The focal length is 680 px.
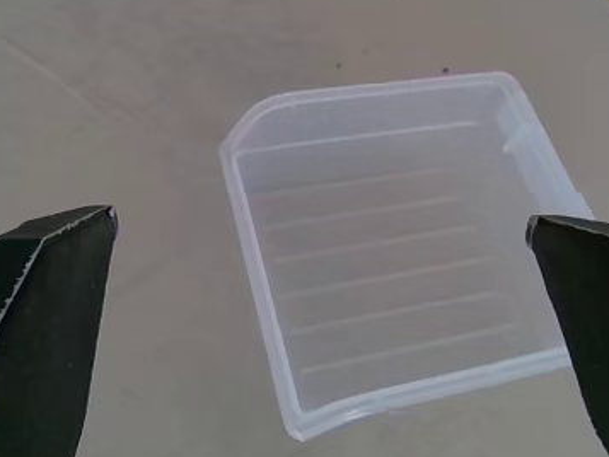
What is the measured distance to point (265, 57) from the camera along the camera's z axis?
0.28 meters

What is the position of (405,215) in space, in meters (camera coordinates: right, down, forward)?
(0.037, -0.005, 0.253)

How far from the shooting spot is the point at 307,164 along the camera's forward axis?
25.5 centimetres

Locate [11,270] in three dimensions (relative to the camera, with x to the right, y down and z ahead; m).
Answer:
(-0.031, 0.004, 0.071)

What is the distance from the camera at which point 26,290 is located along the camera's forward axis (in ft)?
0.23

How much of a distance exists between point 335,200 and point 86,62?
0.11 meters

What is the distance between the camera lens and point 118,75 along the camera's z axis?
10.21 inches

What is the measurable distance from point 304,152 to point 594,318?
17.5 cm

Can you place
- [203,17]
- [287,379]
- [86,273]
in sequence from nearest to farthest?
1. [86,273]
2. [287,379]
3. [203,17]

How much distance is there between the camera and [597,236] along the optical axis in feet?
0.29

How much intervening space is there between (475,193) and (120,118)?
138mm

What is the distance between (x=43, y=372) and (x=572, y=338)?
69 mm

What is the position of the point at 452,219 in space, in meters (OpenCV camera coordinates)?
(0.055, -0.004, 0.256)

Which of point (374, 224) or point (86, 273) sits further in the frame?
point (374, 224)

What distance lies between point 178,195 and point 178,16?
0.09m

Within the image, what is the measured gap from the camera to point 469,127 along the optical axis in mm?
277

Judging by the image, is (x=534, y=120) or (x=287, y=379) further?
(x=534, y=120)

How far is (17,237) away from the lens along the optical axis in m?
0.08

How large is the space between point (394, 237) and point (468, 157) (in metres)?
0.05

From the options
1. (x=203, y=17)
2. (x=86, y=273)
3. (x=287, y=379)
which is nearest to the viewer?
(x=86, y=273)

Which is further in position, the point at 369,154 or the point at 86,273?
the point at 369,154

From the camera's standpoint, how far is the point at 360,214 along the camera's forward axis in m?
0.25

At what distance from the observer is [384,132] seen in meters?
0.27
